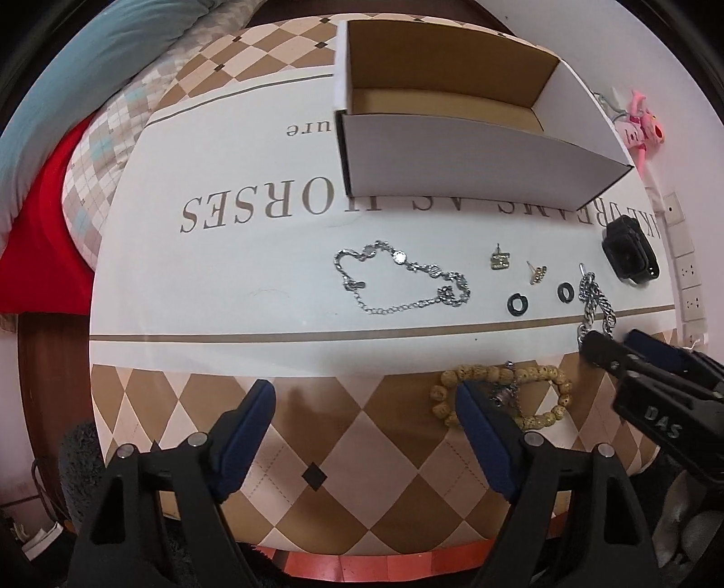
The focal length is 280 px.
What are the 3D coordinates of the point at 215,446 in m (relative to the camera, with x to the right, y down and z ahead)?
(-0.041, 0.039, 0.062)

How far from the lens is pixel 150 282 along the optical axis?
157 millimetres

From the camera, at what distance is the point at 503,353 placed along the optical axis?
148 mm

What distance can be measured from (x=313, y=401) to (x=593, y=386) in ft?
0.630

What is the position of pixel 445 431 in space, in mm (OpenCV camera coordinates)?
(46, 70, 142)

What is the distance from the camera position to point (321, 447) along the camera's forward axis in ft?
0.463

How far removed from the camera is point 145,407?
14.4 cm

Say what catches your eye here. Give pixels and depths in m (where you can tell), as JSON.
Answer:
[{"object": "red sheet", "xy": [40, 217]}, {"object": "blue quilt", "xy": [68, 81]}, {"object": "cloth-covered table", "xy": [217, 289], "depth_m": 0.155}, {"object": "wooden bead bracelet", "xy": [502, 393]}, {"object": "thick silver chain bracelet", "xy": [594, 305]}, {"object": "empty white cardboard box", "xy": [470, 167], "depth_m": 0.130}]

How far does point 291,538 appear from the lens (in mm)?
130

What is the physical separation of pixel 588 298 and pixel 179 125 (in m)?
0.382

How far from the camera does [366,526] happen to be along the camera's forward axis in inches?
5.20

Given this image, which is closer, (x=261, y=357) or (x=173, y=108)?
(x=261, y=357)

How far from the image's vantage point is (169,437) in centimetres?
14.1

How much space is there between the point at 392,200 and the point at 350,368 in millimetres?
104

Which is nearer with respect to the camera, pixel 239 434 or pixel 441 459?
pixel 239 434

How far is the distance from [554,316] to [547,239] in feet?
0.177

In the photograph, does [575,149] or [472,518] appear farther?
[472,518]

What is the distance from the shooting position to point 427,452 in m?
0.140
